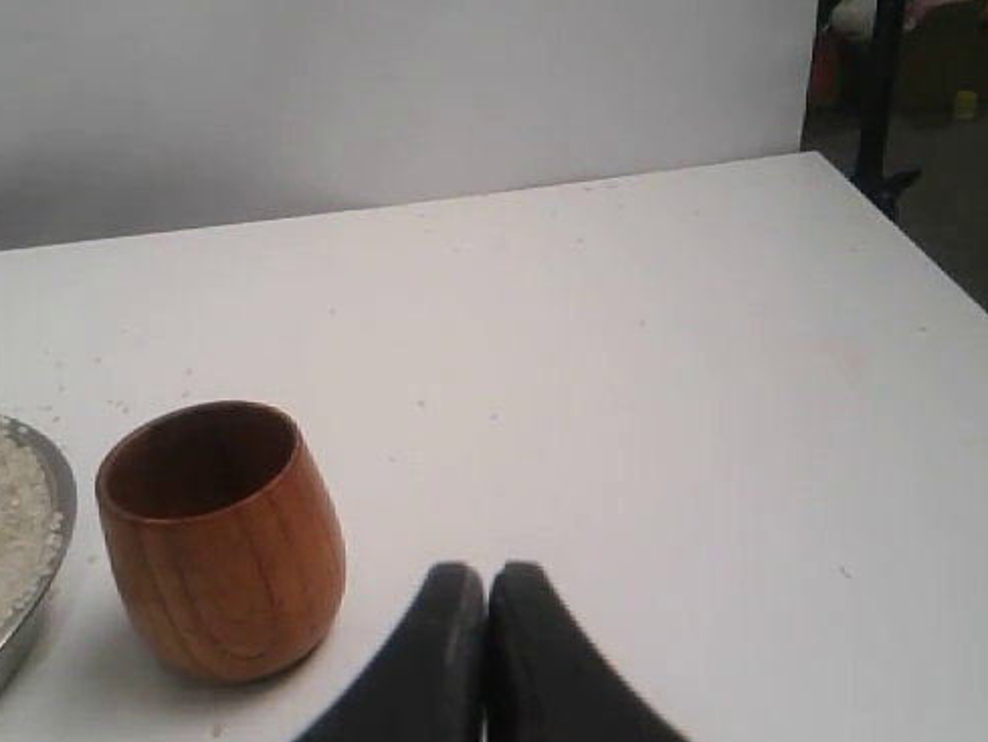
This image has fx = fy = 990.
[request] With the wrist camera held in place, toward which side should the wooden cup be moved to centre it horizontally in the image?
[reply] right
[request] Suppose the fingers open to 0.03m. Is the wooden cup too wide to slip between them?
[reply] Yes.
